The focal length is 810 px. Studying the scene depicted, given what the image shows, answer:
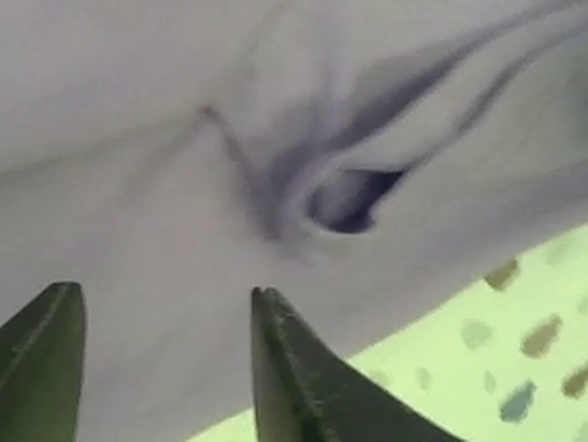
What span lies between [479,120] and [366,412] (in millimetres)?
188

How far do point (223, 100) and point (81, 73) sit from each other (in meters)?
0.04

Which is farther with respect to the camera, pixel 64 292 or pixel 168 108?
pixel 168 108

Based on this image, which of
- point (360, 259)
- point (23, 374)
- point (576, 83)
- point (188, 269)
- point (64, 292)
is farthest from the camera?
point (576, 83)

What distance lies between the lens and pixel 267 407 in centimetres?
11.3

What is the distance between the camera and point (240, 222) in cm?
24.1

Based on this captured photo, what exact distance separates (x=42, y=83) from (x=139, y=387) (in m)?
0.09

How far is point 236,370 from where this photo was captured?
0.25 metres

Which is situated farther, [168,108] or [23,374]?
[168,108]

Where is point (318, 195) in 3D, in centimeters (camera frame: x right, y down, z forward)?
(0.7, -0.8, 24.7)

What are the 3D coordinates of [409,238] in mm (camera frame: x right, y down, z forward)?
(37, 5, 272)

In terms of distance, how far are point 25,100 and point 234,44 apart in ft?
0.20

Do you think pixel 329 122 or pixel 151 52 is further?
pixel 329 122

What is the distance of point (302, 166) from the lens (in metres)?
0.24

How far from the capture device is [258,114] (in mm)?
235

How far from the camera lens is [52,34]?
200mm

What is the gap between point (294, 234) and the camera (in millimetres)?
248

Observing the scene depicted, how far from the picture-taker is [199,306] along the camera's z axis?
0.785 feet

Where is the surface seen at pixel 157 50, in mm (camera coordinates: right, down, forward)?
(-37, -46, 215)

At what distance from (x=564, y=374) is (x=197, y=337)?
16.0cm

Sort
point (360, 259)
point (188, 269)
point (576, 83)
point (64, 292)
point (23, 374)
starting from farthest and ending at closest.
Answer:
point (576, 83)
point (360, 259)
point (188, 269)
point (64, 292)
point (23, 374)

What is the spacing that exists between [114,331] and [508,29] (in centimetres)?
15.7

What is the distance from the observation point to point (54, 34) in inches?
7.90
